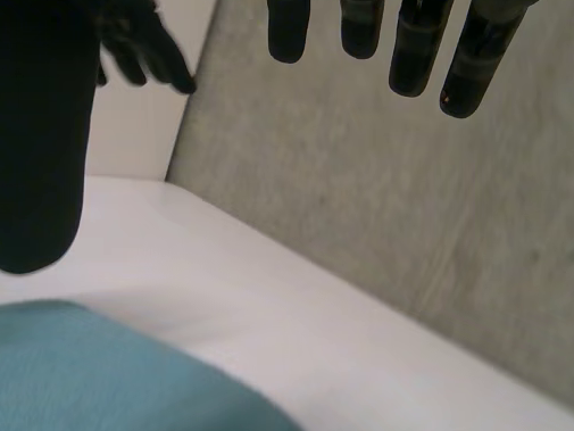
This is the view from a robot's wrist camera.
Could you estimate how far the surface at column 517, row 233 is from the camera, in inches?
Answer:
22.5 in
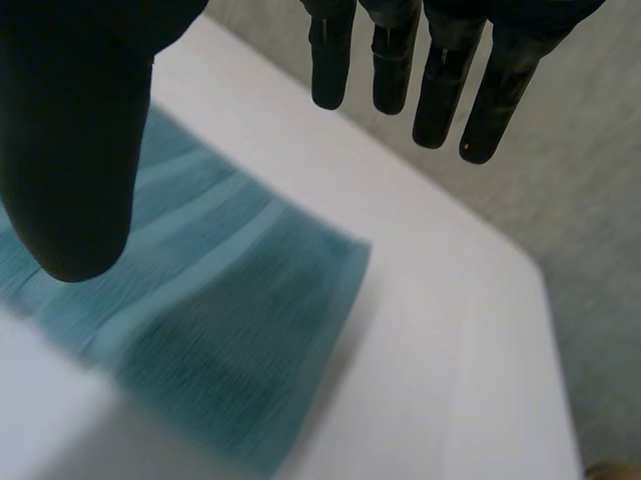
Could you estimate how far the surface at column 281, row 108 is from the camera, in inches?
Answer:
21.5 in
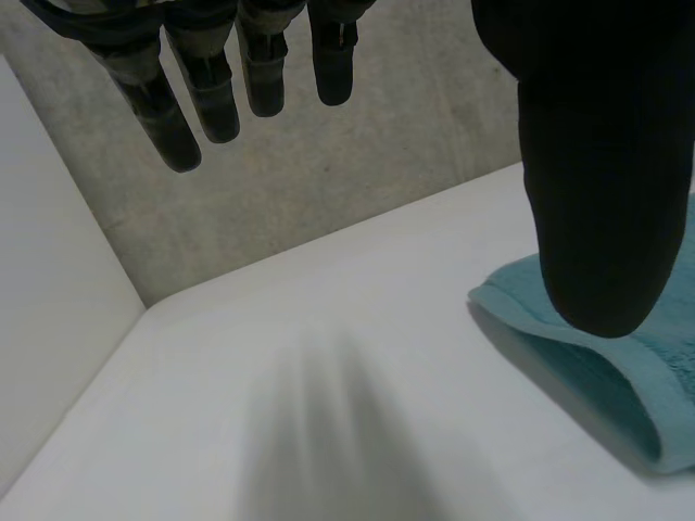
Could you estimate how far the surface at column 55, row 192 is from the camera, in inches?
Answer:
22.4 in
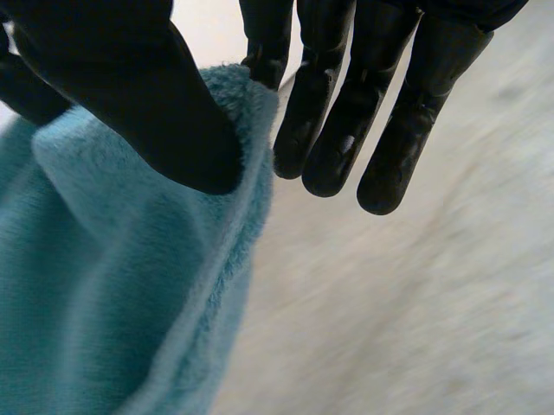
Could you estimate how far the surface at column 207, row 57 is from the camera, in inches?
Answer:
32.7 in
